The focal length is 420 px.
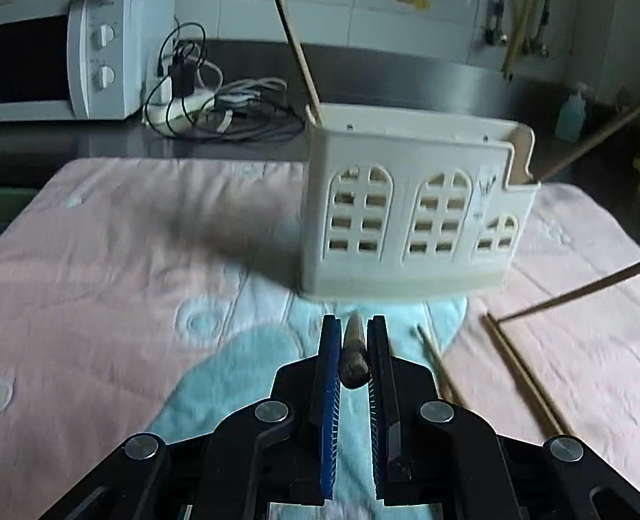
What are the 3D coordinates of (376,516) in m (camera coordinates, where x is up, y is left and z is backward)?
(-0.140, -0.027, -0.198)

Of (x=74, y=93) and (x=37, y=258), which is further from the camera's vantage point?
(x=74, y=93)

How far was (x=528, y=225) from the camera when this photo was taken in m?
0.481

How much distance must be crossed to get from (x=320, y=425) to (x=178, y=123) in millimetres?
742

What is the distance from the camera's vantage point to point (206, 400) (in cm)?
25.0

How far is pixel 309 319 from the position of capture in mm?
322

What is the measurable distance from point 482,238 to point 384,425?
28.1 cm

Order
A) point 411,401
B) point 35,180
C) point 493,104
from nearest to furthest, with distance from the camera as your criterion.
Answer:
point 411,401
point 35,180
point 493,104

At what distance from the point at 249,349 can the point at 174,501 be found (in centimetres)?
22.4

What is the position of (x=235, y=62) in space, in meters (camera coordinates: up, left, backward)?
(0.482, 0.217, -0.950)

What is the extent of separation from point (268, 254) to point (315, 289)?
2.78 inches

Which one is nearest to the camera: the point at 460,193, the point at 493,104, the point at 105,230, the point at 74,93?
the point at 460,193

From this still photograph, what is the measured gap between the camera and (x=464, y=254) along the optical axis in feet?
1.095

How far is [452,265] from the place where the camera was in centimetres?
33.8

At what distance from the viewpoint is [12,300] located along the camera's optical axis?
28.8cm

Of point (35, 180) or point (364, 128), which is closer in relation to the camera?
point (364, 128)

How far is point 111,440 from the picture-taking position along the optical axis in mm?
214

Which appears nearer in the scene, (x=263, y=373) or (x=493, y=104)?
(x=263, y=373)

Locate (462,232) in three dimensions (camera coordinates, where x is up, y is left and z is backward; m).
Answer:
(0.021, -0.112, -0.320)

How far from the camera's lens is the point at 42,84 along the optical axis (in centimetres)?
62.3

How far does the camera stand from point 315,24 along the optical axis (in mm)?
924

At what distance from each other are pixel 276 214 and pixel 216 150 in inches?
9.48

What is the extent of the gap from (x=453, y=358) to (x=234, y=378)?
15.7 cm
